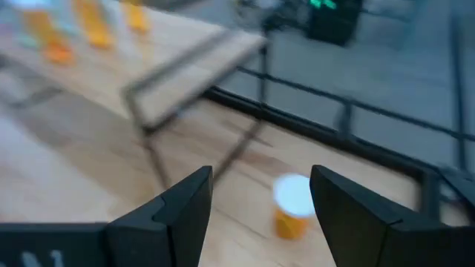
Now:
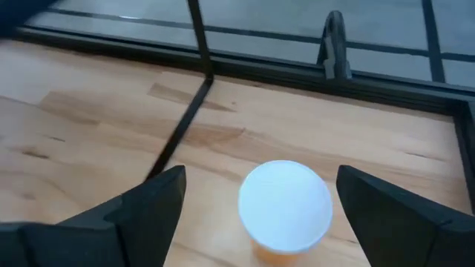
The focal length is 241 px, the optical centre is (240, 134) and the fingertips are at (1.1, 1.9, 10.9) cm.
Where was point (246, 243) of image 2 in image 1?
[269, 220]
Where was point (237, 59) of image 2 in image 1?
[280, 114]
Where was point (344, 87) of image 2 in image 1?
[350, 147]
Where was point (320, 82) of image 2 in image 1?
[333, 140]
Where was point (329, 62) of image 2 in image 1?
[342, 130]
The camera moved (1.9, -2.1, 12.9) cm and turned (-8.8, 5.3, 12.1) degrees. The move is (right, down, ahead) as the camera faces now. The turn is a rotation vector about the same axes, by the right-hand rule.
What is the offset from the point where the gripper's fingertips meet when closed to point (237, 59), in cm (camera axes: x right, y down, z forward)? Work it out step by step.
In image 1: (280, 114)
Lens distortion: small, but the point shifts too little to triangulate reliably
Depth by eye ≈ 26.3 cm
Right of the camera = (x − centre x) × depth ÷ focal length = (237 − 240) × 26.3 ÷ 241 = -0.3 cm
Down from the camera = (y − centre y) × depth ÷ focal length = (59 − 134) × 26.3 ÷ 241 = -8.2 cm
Offset = (right, down, depth) − fingertips = (-0.3, -8.2, 26.3) − (1.1, 1.9, 10.9) = (-1.4, -10.1, 15.4) cm
Between the fingers? no
